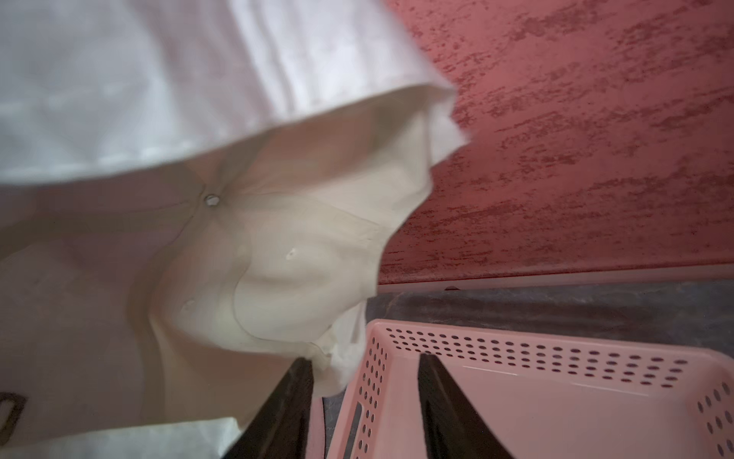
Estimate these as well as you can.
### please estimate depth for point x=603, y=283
I'd estimate 359 mm.

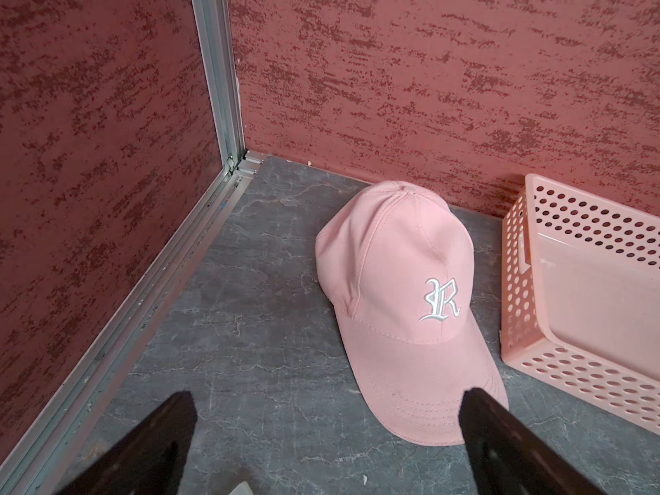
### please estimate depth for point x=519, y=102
I'd estimate 362 mm.

